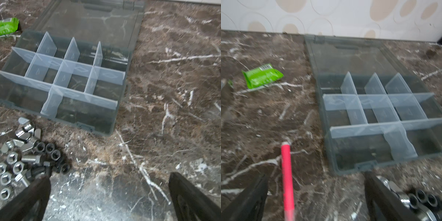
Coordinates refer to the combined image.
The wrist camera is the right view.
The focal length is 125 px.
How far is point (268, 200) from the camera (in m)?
0.196
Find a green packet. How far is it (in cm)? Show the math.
Location: (262, 76)
Edge pixels: (245, 80), (276, 70)
Apparent size = √((276 - 245)² + (80 - 70)²) = 33 px
Actual size ≈ 7.4 cm
Distance = focal length × actual size / apparent size = 125 × 7.4 / 33 = 28.0 cm
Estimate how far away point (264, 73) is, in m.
0.291
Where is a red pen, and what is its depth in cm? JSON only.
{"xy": [287, 172], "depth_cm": 20.9}
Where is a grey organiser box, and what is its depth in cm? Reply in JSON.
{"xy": [387, 125], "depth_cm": 24.2}
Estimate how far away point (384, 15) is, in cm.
48.6
